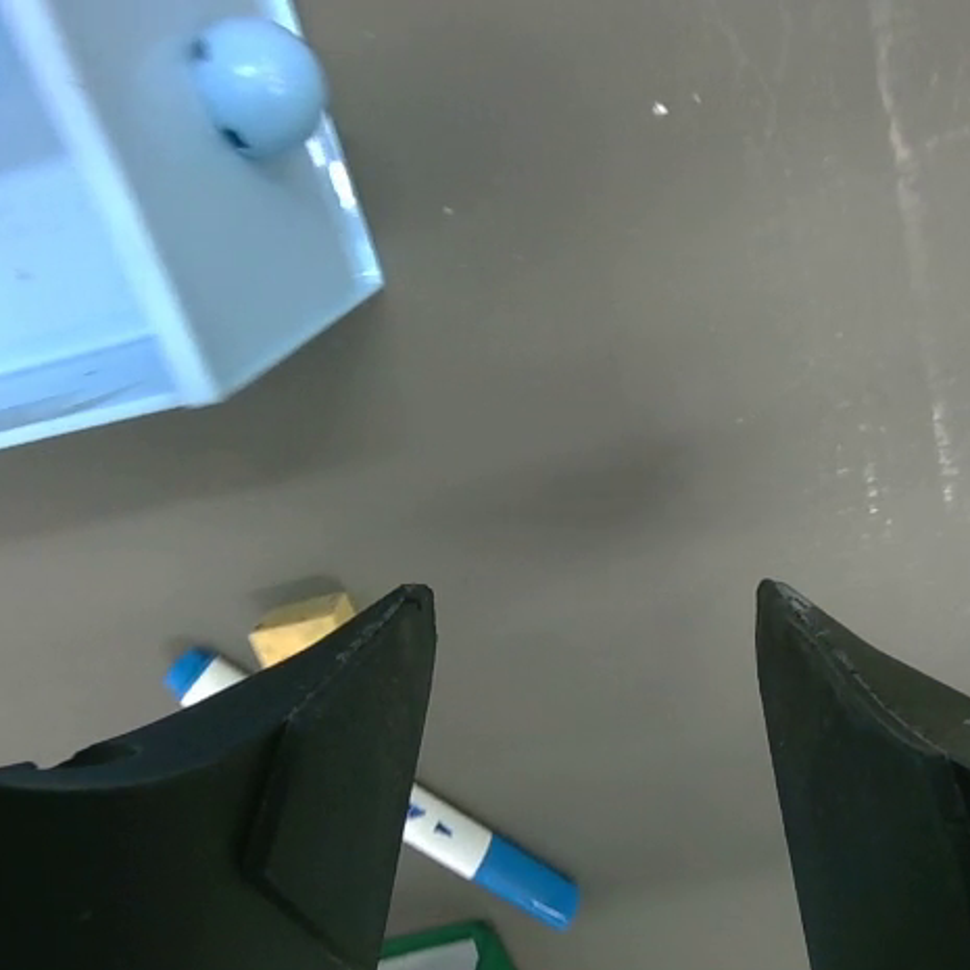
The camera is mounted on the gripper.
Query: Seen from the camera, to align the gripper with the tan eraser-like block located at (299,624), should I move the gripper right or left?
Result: left
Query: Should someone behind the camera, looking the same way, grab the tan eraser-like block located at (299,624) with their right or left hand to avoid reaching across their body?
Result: left
